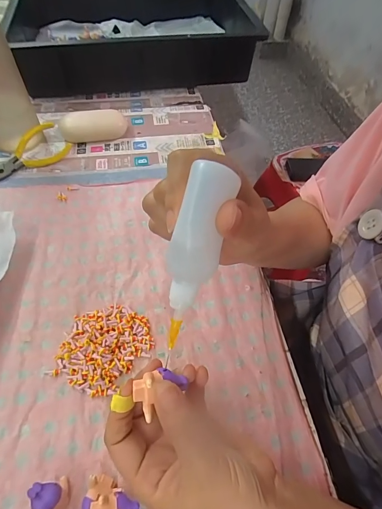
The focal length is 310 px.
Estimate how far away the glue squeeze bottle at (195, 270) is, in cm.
17.1
